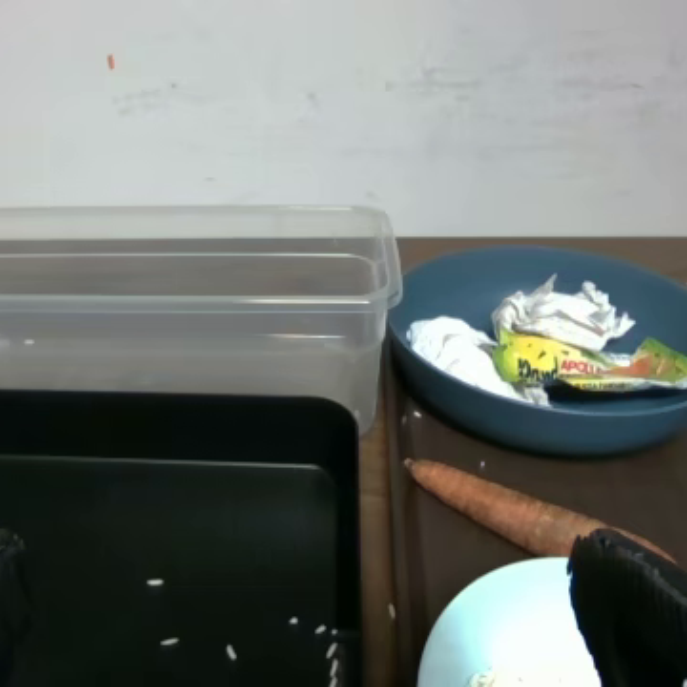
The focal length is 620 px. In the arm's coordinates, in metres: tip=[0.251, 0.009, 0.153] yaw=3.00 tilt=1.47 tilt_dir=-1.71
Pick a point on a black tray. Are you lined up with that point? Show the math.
Black tray: at (189, 489)
Where the gripper would land if lowered vertically: below the picture
Error right in the picture ≈ -0.058 m
Error up in the picture ≈ 0.175 m
Picture right, in the arm's axes = (cos(yaw), sin(yaw)) = (cos(3.00), sin(3.00)) = (-0.990, 0.141)
Picture up, in the arm's axes = (-sin(yaw), cos(yaw)) = (-0.141, -0.990)
Move = error right * picture right + error up * picture up = -0.058 * (-0.990, 0.141) + 0.175 * (-0.141, -0.990) = (0.033, -0.181) m
New position = tip + move = (0.251, 0.009) + (0.033, -0.181) = (0.284, -0.172) m
Length of the move = sqrt(0.033^2 + (-0.181)^2) = 0.184 m
Lined up (within 0.02 m)? 0.184 >= 0.02, so no
